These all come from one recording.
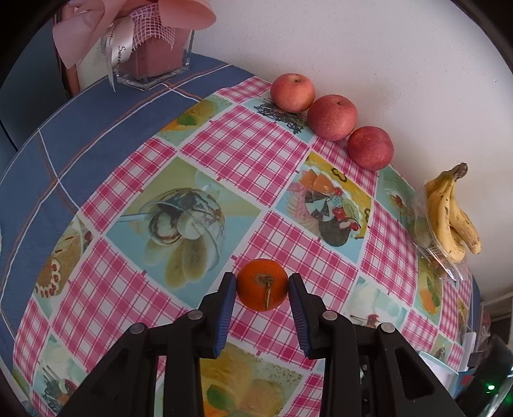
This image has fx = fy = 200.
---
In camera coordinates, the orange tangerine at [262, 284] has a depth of 12.0 cm.
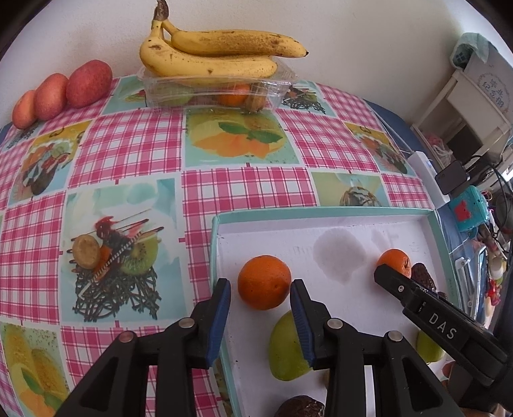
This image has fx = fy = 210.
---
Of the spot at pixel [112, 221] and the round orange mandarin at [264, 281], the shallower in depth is the round orange mandarin at [264, 281].
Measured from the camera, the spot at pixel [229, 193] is 17.6 cm away.
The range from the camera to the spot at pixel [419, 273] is 16.8 cm.
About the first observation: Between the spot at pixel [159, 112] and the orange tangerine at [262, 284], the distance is 25.9 cm.
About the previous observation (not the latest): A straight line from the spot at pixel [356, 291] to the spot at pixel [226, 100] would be 30.8 cm long.
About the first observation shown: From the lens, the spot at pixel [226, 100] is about 24.7 cm away.
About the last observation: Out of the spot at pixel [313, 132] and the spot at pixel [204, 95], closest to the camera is the spot at pixel [204, 95].
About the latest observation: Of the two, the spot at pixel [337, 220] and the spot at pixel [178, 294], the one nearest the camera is the spot at pixel [178, 294].
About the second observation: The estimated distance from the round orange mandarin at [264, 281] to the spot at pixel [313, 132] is 20.7 cm.
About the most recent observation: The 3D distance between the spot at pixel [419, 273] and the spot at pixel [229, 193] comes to 21.9 cm.
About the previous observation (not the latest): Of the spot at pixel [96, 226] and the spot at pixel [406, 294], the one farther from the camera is the spot at pixel [406, 294].
